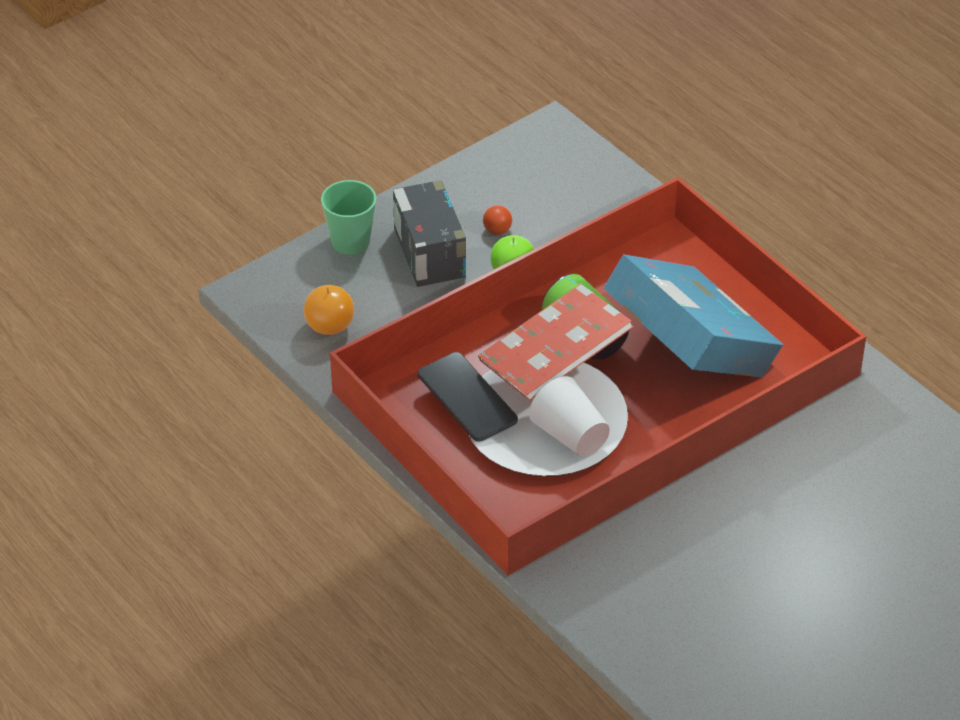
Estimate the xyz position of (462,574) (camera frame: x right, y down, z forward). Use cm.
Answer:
(-2.8, 34.5, 410.6)

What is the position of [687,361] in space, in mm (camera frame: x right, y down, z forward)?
(273, 2, 3361)

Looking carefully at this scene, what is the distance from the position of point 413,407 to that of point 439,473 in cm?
18.5

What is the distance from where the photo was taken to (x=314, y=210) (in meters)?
4.714

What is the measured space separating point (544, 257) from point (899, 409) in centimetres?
53.5

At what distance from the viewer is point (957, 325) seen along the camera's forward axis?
4.502 metres

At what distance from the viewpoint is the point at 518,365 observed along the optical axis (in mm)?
3399

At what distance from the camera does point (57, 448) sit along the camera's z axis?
4.298 m

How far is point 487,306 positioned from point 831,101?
62.53 inches

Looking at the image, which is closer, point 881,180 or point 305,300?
point 305,300

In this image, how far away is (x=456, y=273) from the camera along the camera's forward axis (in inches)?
142.07

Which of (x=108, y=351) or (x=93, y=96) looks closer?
(x=108, y=351)

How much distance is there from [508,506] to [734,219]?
4.968 feet

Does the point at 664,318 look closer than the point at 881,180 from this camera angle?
Yes

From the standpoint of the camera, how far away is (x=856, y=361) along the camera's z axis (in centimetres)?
345.6

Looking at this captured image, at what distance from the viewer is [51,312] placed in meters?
4.526

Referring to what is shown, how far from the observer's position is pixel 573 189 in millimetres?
3751
